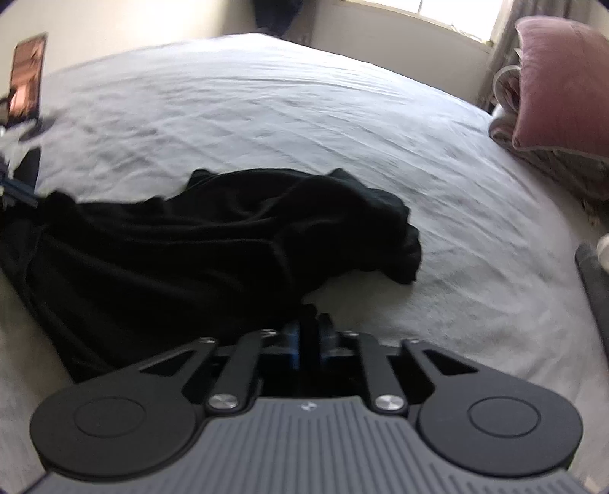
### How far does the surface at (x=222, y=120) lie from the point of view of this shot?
0.345 m

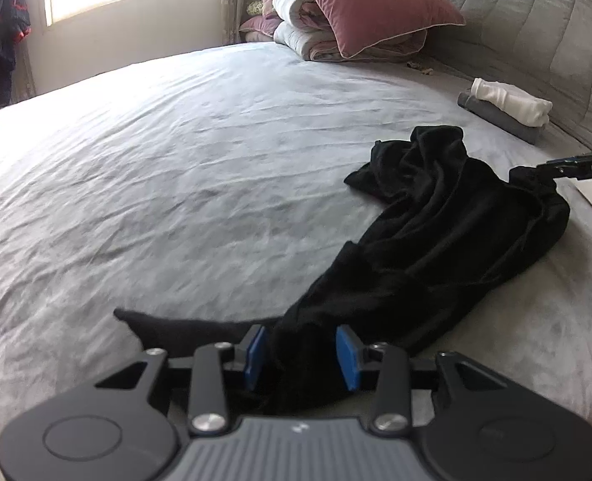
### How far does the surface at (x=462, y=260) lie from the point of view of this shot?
0.223 m

